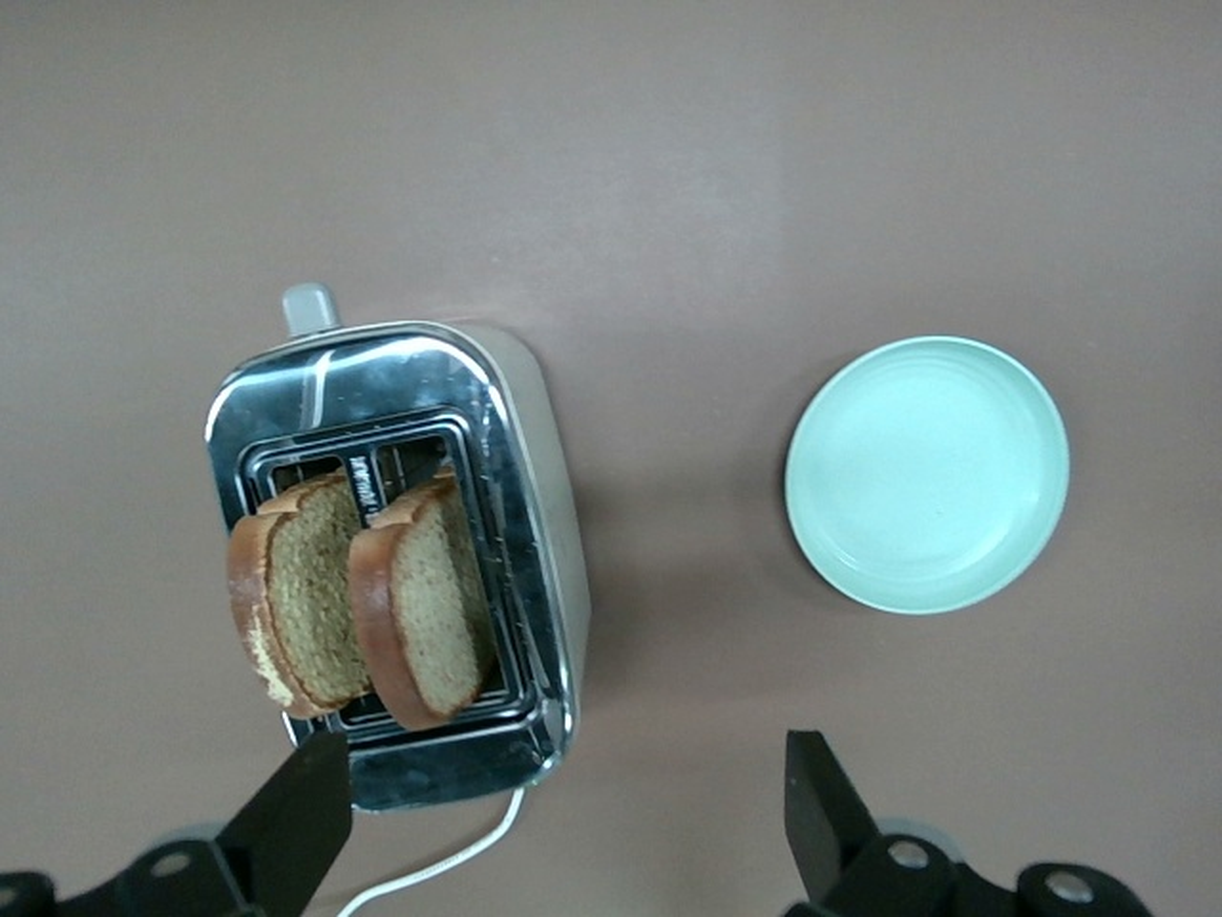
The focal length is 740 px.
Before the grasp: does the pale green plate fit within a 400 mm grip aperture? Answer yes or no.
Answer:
yes
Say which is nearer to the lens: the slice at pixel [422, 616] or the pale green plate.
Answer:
The nearer one is the slice.
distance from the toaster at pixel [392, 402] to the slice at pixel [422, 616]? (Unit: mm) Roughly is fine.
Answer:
Straight line: 100 mm.
